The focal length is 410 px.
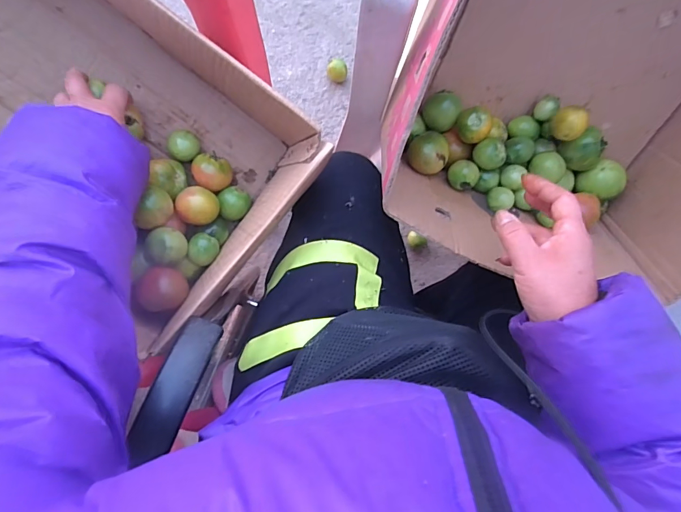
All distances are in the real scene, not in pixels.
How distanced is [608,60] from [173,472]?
0.617 meters

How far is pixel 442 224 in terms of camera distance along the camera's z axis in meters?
0.452

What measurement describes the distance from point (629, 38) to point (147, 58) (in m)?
0.576

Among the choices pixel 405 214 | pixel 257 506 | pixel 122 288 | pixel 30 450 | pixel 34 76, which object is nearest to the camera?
pixel 257 506

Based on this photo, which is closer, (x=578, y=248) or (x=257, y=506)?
(x=257, y=506)

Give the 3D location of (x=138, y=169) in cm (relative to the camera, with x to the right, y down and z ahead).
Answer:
(-19.7, -8.4, 40.1)

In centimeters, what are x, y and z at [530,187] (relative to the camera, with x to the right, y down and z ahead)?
(17.0, -6.1, 36.7)

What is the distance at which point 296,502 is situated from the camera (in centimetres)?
14.8

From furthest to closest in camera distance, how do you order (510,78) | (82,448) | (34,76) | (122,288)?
(510,78) > (34,76) > (122,288) > (82,448)

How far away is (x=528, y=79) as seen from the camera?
20.73 inches

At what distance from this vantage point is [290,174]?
0.458 metres

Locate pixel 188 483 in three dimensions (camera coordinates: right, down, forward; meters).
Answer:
(-0.058, 0.087, 0.157)

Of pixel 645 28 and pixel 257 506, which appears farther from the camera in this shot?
pixel 645 28

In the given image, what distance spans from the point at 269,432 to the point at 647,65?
59.7 cm

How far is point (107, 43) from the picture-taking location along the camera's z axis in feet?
1.566

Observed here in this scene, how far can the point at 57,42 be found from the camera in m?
0.463

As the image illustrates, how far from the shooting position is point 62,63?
18.47 inches

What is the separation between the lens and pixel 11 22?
17.47 inches

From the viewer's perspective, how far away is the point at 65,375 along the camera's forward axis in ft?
0.830

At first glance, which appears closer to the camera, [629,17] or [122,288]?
[122,288]

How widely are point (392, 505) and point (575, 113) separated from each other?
495 millimetres

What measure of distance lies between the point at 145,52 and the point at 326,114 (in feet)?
1.860

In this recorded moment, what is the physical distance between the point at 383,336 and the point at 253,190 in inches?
11.25
